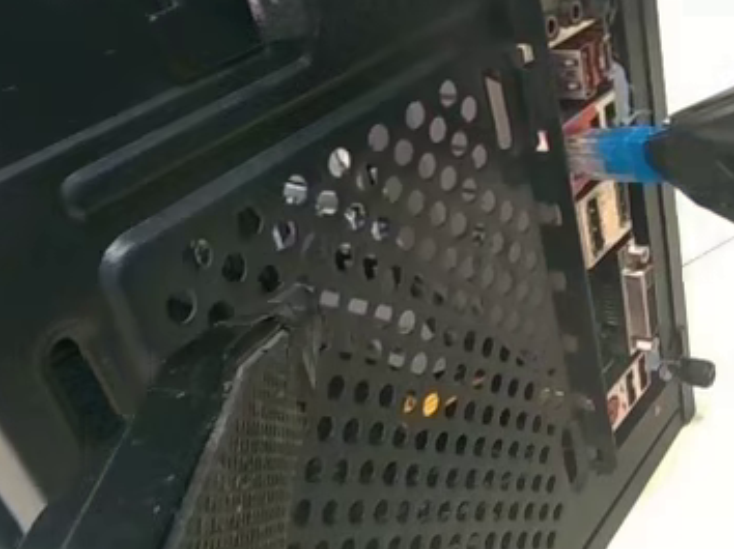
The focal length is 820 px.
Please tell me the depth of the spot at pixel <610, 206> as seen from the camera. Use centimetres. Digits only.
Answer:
21.8
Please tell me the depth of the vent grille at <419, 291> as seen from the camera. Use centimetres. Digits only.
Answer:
16.7
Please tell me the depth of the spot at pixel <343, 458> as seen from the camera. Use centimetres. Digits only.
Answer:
15.8
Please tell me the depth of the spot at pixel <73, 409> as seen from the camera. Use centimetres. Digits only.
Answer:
11.6
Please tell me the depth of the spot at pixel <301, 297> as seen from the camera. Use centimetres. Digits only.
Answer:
14.2
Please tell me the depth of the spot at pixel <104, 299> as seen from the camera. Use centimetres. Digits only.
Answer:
11.7
